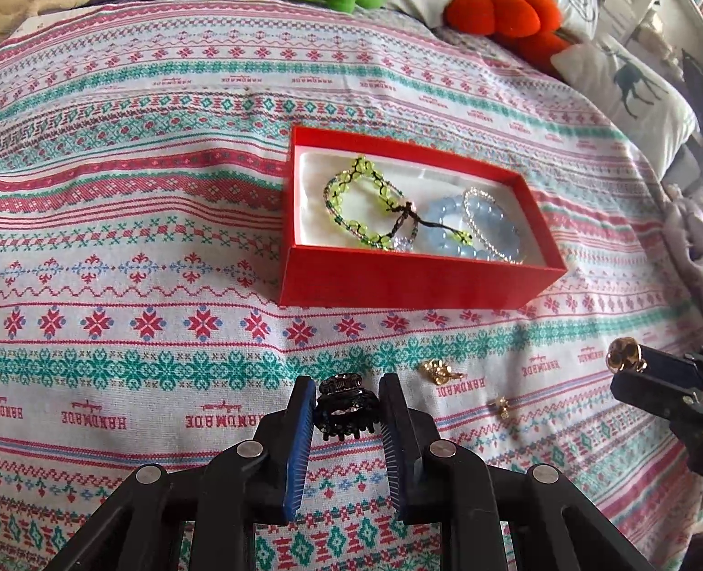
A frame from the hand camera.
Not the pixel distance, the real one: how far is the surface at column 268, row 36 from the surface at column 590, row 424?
50.0 centimetres
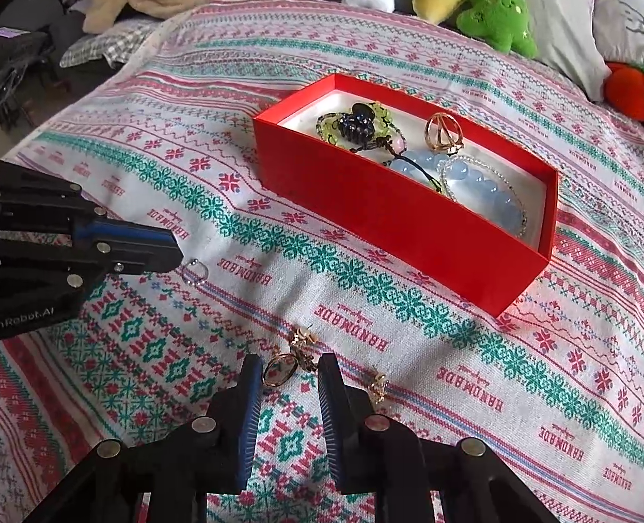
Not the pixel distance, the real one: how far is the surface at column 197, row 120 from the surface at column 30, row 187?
16.2 centimetres
